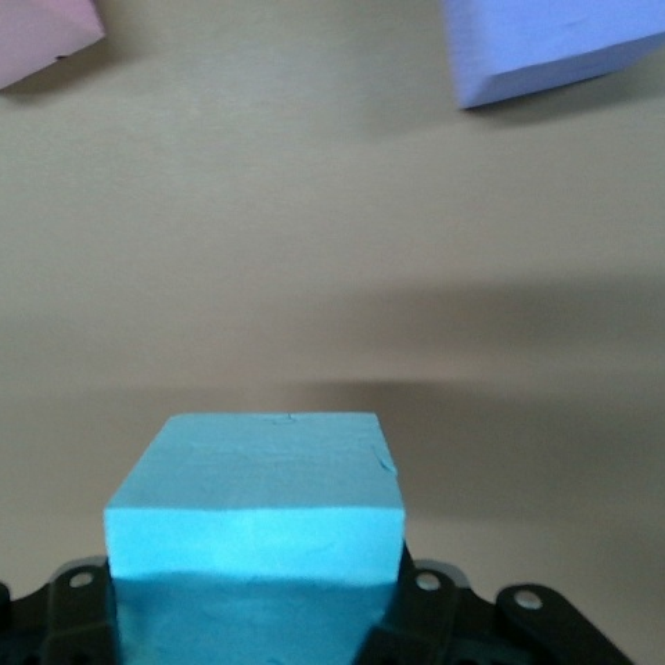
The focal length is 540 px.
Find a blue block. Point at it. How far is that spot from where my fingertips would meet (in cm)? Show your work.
Where the fingertips would meet: pixel (273, 529), depth ≈ 16.4 cm
Blue block: pixel (254, 527), depth ≈ 11.0 cm
Forward = object depth − fingertip depth = 11.0 − 16.4 = -5.4 cm
Right of the fingertips ≈ 0.0 cm
Down from the fingertips ≈ -2.0 cm
Distance = √(forward² + right² + down²) = √((-5.4)² + 0.0² + (-2.0)²) = 5.8 cm
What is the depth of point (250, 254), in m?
0.259
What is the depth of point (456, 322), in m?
0.249
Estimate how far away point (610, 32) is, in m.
0.161
